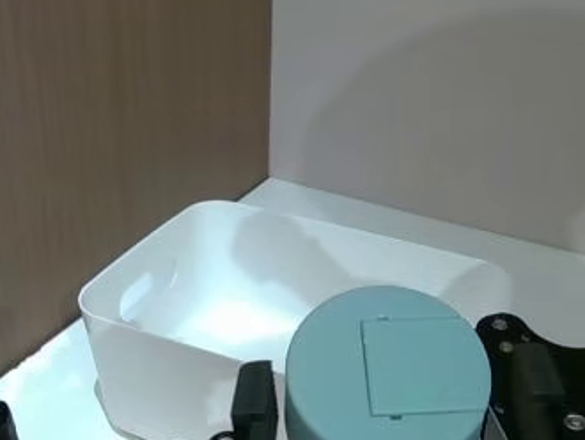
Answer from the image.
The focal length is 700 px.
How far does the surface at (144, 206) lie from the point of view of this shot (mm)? Around 748 mm.
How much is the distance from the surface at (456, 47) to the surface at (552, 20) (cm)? Around 11.2 cm.
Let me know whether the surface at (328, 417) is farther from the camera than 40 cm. No.
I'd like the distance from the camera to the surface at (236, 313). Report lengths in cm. Around 69.3 cm.
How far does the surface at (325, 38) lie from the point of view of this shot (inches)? Around 33.7 in.
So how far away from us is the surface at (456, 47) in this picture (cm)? Around 78.0 cm.
